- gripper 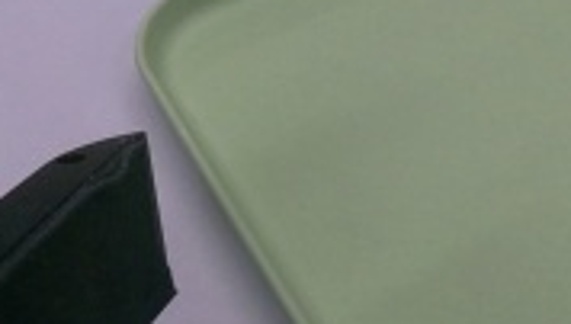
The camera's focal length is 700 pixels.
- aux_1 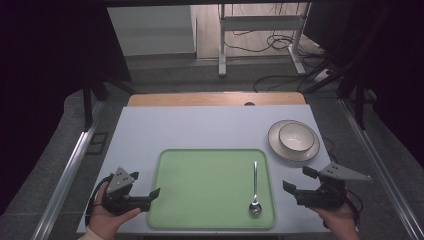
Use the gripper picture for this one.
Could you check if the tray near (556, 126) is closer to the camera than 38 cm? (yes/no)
Yes.
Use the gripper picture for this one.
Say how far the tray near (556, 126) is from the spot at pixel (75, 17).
18.5 cm.
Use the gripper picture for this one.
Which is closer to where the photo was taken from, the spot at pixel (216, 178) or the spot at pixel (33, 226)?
The spot at pixel (33, 226).
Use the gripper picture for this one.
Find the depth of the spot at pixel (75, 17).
28.5 cm.
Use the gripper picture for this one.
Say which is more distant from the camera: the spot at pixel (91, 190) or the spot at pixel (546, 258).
The spot at pixel (546, 258).
